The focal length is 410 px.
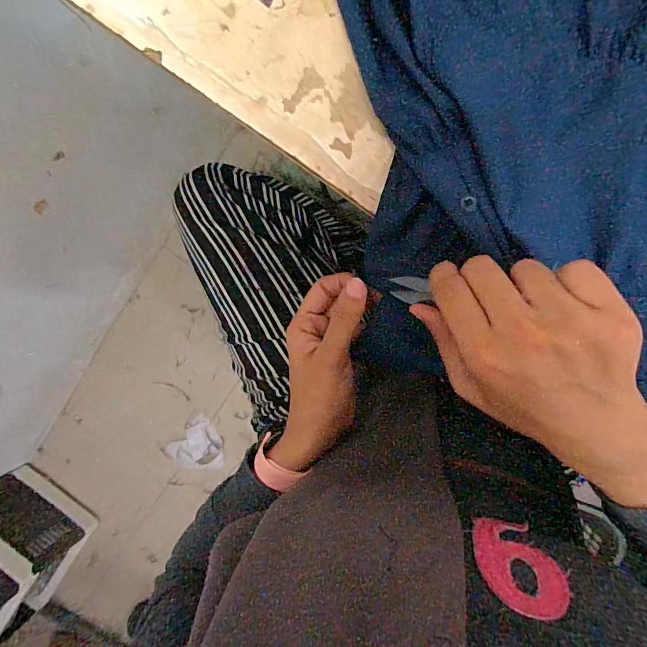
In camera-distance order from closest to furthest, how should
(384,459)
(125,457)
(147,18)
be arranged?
(384,459) < (147,18) < (125,457)

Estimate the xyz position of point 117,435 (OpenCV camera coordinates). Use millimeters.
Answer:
(-646, 351, 1287)

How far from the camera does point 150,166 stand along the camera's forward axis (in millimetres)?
886

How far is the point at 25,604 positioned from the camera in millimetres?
1236

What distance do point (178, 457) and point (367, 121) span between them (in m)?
1.10

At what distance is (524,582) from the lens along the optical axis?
0.727 ft

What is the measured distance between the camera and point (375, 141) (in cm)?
31.6

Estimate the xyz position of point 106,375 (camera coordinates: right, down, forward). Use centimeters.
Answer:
(-62.3, 14.9, 117.6)

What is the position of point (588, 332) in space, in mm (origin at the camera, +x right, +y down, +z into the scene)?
(124, 4, 191)

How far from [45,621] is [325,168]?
1682 millimetres

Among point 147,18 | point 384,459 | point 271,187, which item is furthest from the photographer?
point 271,187

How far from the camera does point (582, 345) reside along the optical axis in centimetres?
19.4

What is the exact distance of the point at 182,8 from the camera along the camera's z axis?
1.065ft

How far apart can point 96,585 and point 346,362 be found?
1.63 m

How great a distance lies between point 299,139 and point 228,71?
0.08 meters

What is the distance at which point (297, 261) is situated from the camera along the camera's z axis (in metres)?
0.52

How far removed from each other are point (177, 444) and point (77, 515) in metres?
0.35

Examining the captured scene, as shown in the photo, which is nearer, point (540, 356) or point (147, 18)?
point (540, 356)

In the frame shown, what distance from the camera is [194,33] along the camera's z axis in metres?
0.33

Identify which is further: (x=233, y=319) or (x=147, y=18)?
(x=233, y=319)

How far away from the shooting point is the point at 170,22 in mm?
326

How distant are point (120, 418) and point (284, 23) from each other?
1.22 m

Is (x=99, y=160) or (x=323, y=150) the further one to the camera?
(x=99, y=160)
